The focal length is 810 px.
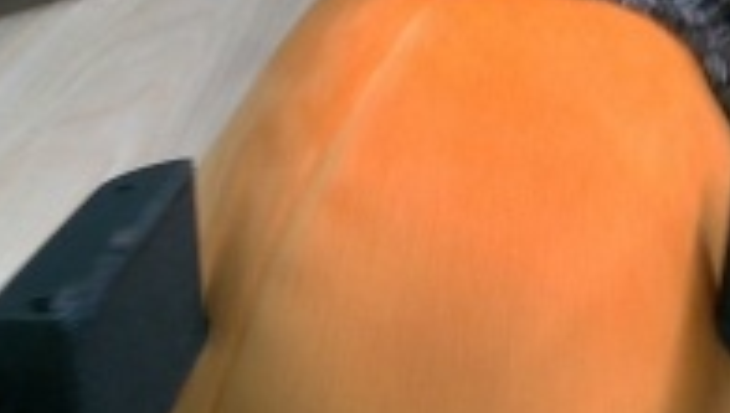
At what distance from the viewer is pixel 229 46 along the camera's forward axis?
0.271 meters

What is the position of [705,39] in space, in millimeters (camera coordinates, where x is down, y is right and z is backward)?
(-26, 53, -123)

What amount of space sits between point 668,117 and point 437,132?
3.5 cm

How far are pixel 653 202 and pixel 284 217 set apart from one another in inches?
1.85

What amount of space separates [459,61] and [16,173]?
16.9 cm

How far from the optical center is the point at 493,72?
0.112 metres

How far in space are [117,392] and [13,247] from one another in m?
0.166

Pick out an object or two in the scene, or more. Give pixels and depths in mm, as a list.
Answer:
- smooth orange plush ball [478, 273]: 101 mm

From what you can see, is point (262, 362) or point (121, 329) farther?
point (262, 362)

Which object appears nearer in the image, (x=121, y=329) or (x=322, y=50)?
(x=121, y=329)

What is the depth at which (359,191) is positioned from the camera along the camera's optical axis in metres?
0.106

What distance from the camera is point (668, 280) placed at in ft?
0.294

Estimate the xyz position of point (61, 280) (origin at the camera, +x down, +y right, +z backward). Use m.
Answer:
(0.006, -0.026, -0.070)

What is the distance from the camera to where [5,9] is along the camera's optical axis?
27.5cm

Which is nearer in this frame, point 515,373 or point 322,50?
point 515,373

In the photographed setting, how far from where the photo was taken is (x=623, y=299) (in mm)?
103

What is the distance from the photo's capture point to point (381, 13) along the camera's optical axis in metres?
0.118

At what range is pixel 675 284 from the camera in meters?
0.090
